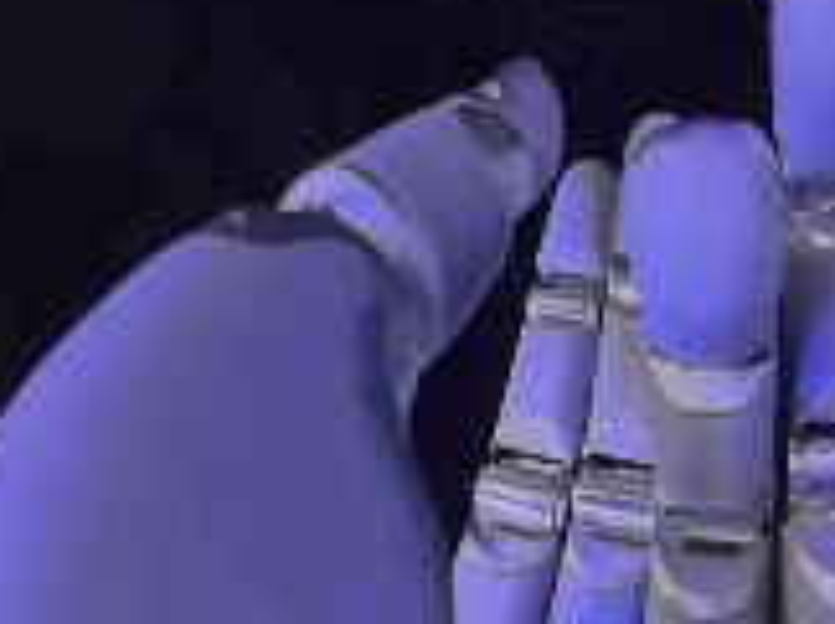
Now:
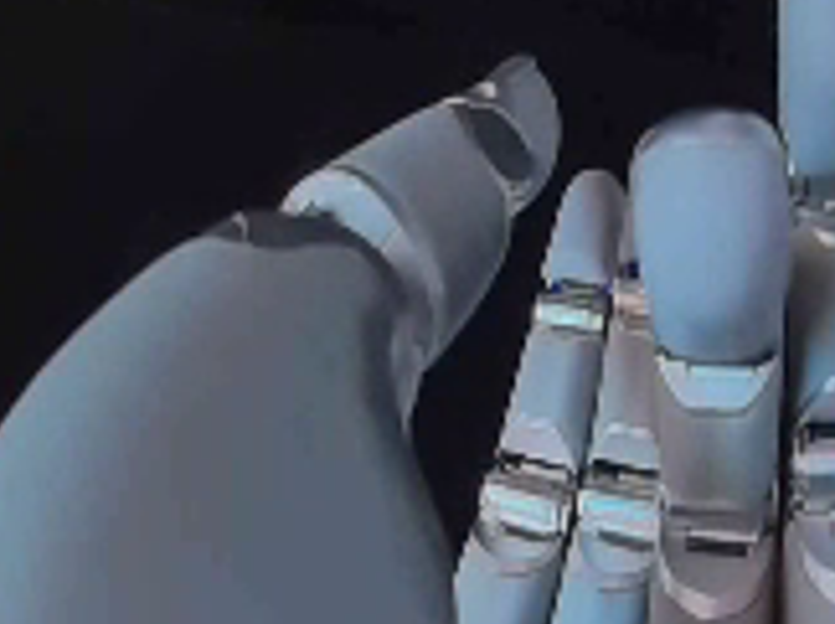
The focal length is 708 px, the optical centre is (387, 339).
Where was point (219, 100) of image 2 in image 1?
out of view
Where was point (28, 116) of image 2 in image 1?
out of view
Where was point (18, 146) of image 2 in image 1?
[14, 31]
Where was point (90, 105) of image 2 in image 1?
out of view
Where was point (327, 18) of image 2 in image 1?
out of view
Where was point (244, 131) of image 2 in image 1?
out of view
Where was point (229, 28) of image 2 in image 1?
out of view
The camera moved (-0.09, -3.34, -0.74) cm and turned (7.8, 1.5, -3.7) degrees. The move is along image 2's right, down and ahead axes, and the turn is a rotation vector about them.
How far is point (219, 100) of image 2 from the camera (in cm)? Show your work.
Same point in image 1: out of view, so can't triangulate
Depth by eye ≈ 70.4 cm
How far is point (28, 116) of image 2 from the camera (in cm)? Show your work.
Same point in image 1: out of view, so can't triangulate
Depth by eye ≈ 77.2 cm
